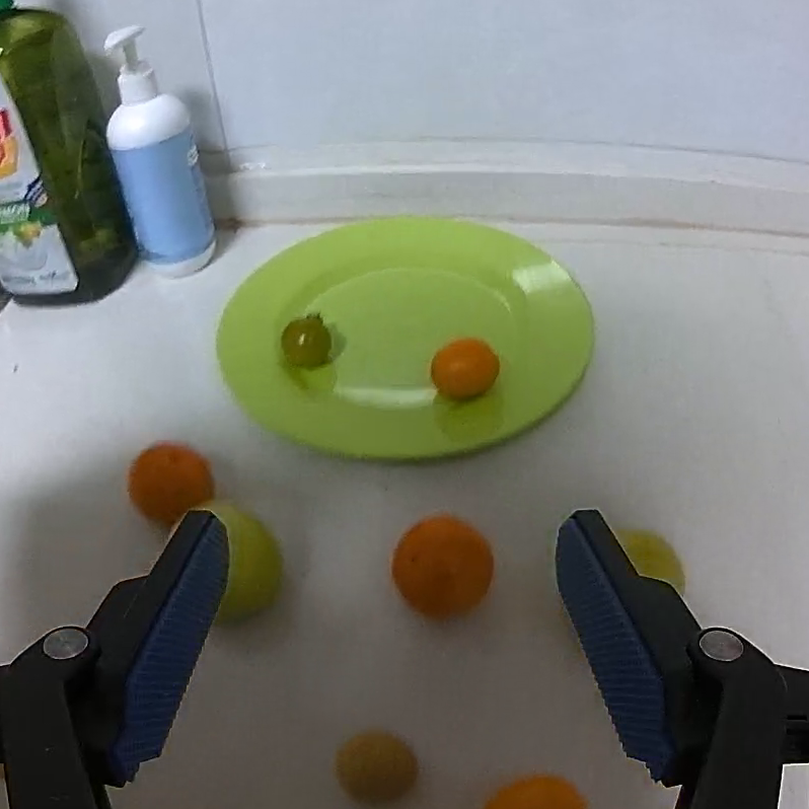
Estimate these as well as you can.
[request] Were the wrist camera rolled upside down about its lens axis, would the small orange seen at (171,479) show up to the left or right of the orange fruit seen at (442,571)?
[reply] right
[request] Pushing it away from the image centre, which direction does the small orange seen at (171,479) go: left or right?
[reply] left
